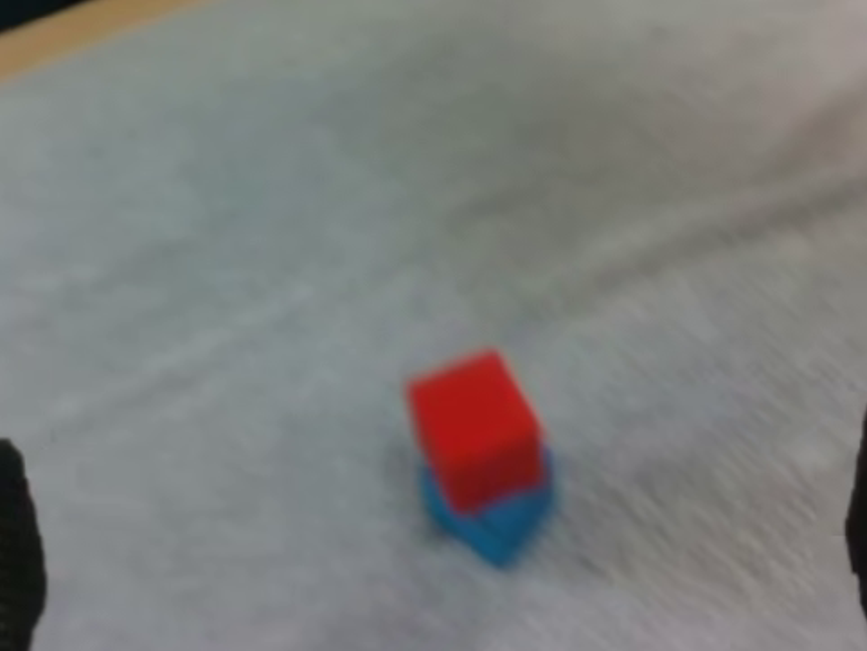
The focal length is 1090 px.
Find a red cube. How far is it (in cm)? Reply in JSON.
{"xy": [473, 428], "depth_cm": 38.8}
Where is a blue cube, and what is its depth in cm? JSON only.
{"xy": [495, 517], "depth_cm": 40.3}
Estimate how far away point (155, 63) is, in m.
0.624
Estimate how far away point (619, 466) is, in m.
0.426
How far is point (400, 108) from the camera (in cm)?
58.5
